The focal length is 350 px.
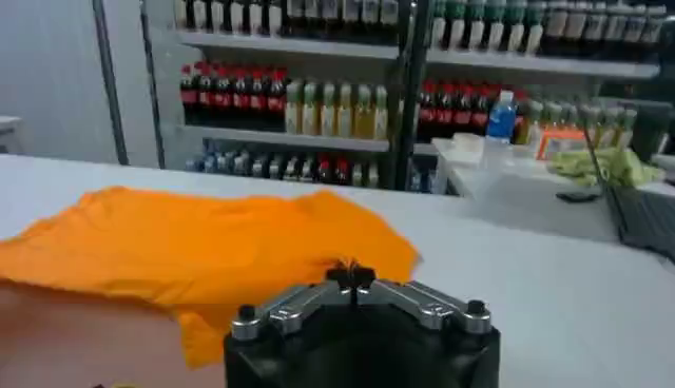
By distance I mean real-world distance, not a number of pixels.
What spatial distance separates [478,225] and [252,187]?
439 millimetres

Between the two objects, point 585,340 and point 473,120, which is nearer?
point 585,340

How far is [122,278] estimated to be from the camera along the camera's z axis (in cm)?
40.3

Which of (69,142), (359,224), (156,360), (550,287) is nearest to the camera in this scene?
(156,360)

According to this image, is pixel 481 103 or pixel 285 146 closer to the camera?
pixel 481 103

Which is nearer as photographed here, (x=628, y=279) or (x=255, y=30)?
(x=628, y=279)

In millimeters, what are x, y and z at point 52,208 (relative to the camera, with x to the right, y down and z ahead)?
(-472, 12, 563)

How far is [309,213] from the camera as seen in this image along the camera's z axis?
611 millimetres

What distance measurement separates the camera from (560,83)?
5.284 ft

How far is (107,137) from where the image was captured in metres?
2.12

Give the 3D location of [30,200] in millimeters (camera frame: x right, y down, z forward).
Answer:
(-525, 0, 582)

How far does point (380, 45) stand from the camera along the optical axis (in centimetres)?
133.8

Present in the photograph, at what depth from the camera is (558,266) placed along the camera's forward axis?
510mm

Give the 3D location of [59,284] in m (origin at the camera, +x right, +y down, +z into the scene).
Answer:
(-0.318, 0.094, 0.389)

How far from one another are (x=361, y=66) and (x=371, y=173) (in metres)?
0.53

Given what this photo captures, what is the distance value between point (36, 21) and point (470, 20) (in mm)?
2272

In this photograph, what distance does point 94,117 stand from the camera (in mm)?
2082

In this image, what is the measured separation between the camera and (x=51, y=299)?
370mm

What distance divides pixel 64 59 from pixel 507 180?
2.40 metres

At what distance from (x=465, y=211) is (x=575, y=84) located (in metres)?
1.39

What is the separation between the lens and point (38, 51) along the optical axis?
196.4 cm

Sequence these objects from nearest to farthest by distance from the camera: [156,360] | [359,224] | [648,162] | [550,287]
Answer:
[156,360] < [550,287] < [359,224] < [648,162]

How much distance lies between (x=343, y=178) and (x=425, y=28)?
0.64 m
